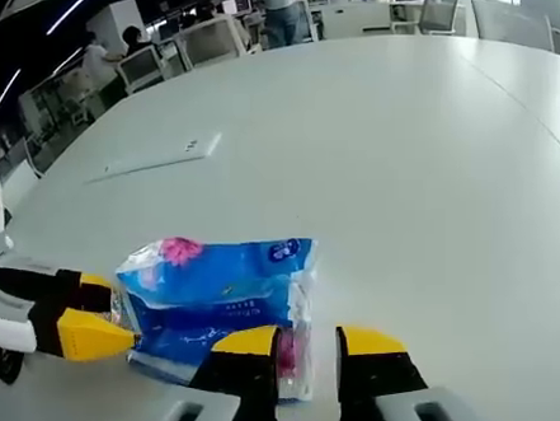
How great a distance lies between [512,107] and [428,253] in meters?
0.296

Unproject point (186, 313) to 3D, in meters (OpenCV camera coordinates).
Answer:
(-0.056, 0.060, 0.144)

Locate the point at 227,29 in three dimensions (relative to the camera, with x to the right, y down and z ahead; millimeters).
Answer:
(-380, -1220, 1503)

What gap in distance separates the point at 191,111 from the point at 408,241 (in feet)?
1.495

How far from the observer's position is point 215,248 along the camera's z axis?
0.668ft

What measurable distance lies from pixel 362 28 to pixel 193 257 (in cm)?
296.4

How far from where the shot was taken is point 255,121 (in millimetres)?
356

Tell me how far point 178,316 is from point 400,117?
0.298 m

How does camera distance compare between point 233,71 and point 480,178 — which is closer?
point 480,178

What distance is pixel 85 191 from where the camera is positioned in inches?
14.83

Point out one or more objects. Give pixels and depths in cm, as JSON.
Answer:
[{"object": "flat white strip", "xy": [155, 159], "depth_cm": 36.0}]

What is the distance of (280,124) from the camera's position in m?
0.332

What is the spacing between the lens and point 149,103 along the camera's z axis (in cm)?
66.4

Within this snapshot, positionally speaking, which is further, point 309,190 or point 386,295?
point 309,190

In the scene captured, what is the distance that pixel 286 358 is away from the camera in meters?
0.126

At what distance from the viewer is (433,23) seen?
4.969ft

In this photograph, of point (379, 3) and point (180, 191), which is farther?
point (379, 3)

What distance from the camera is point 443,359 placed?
0.108m
